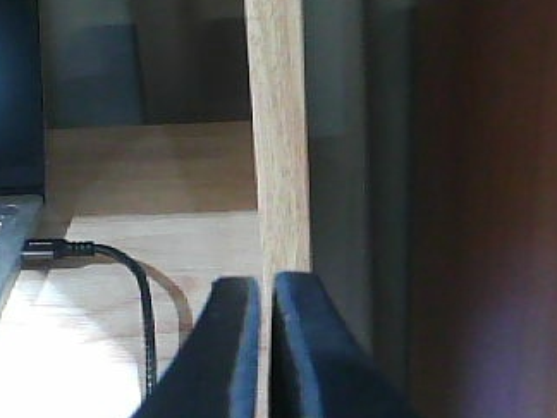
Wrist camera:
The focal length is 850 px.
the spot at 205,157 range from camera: 56.1 cm
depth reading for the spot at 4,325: 41.5 cm
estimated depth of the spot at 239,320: 10.2 cm
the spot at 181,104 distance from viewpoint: 68.0 cm
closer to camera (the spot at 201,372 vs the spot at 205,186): The spot at 201,372
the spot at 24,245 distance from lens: 46.1 cm
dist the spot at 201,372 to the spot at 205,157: 47.5 cm
